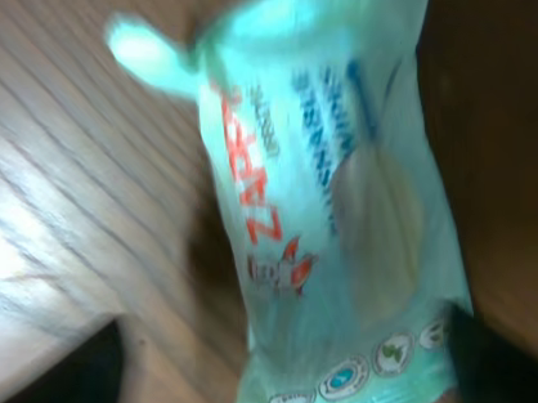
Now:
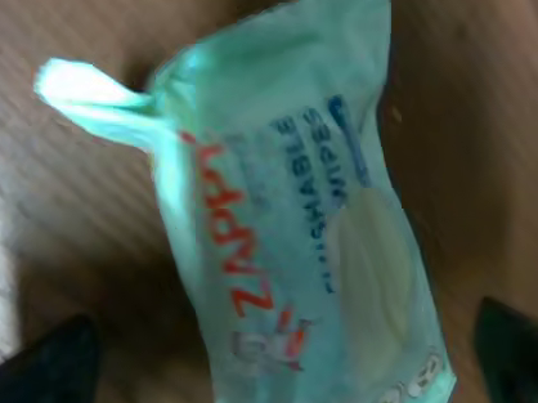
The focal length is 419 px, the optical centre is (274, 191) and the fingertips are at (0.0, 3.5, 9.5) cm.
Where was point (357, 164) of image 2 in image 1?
[368, 121]
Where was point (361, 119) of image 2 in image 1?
[388, 81]
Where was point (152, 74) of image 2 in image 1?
[199, 35]
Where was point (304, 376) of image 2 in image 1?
[307, 304]
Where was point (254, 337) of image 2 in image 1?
[264, 263]
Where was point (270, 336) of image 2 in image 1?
[277, 264]
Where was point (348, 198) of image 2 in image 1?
[355, 152]
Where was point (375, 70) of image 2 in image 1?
[407, 35]
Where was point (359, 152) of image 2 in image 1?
[374, 111]
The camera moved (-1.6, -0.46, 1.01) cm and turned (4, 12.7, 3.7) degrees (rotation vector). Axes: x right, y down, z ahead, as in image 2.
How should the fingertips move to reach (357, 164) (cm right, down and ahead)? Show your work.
Same point in image 1: (368, 121)
Lens distortion: small
Corrected for the turn = (368, 121) rotated by (-4, -12.7, -3.7) degrees = (270, 149)
Shift in x = 270 - 357 = -87 px
Pixels from centre = 270 - 274 = -4 px
Depth = (focal length * move right - pixels from centre * move ahead) / shift = (419 * (-1.6) - (-4) * 1.01) / (-87) = (-670.4 - (-4.04)) / (-87) = -666.36 / (-87) = 7.7 cm
Right of the camera = (x - centre x) * depth / focal length = (357 - 274) * 7.7 / 419 = 1.5 cm
Down from the camera = (y - centre y) * depth / focal length = (164 - 191) * 7.7 / 419 = -0.5 cm
From the fingertips = (right, down, depth) - fingertips = (1.5, -0.5, 7.7) - (0.0, 3.5, 9.5) = (1.5, -4.0, -1.8) cm
If I closed now, would that point be between the fingertips? no
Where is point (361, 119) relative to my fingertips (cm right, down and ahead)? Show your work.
Same point in image 1: (388, 81)
Lens distortion: small
Corrected for the turn = (388, 81) rotated by (-4, -12.7, -3.7) degrees = (285, 111)
Shift in x = 285 - 361 = -76 px
Pixels from centre = 285 - 274 = 11 px
Depth = (focal length * move right - pixels from centre * move ahead) / shift = (419 * (-1.6) - 11 * 1.01) / (-76) = (-670.4 - 11.11) / (-76) = -681.51 / (-76) = 9.0 cm
Right of the camera = (x - centre x) * depth / focal length = (361 - 274) * 9.0 / 419 = 1.9 cm
Down from the camera = (y - centre y) * depth / focal length = (119 - 191) * 9.0 / 419 = -1.5 cm
From the fingertips = (right, down, depth) - fingertips = (1.9, -1.5, 9.0) - (0.0, 3.5, 9.5) = (1.9, -5.0, -0.5) cm
If I closed now, would that point be between the fingertips? no
